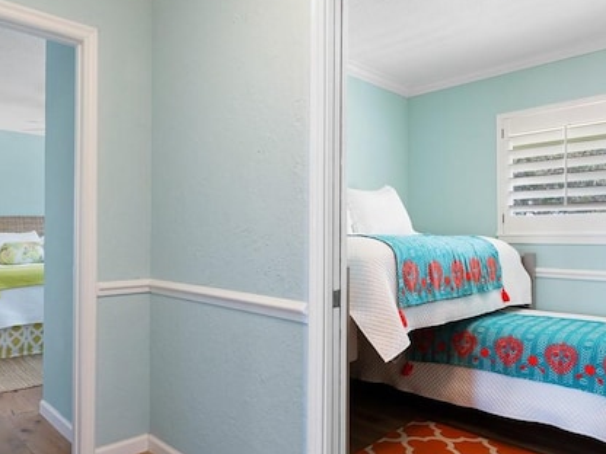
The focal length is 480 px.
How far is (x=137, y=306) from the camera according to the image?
244cm

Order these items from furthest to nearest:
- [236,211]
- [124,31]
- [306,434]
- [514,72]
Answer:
1. [514,72]
2. [124,31]
3. [236,211]
4. [306,434]

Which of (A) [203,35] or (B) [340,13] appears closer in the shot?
(B) [340,13]

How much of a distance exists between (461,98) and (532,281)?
5.34 ft

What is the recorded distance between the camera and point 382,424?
2.86 meters

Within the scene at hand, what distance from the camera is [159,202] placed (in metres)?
2.43

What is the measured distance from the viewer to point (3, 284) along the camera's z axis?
13.8ft

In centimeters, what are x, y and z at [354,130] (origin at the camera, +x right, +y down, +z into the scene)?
(41, -78, 390)

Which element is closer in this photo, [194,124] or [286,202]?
[286,202]

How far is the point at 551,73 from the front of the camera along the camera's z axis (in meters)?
3.63

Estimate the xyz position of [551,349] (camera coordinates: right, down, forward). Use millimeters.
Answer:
(1313, 654, 2542)

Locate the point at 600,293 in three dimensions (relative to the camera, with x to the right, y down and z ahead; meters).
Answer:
(2.06, 0.46, 3.35)

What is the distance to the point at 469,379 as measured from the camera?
110 inches

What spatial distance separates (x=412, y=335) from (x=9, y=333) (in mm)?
3553

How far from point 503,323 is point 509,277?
513mm

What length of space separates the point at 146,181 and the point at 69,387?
1.21m

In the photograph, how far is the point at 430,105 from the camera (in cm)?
431

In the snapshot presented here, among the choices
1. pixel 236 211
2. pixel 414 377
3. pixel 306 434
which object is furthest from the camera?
pixel 414 377

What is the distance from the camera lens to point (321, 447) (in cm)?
160

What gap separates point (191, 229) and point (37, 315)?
116 inches

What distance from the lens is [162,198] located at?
2414 millimetres

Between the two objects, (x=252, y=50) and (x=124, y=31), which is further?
(x=124, y=31)

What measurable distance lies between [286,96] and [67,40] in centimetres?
121
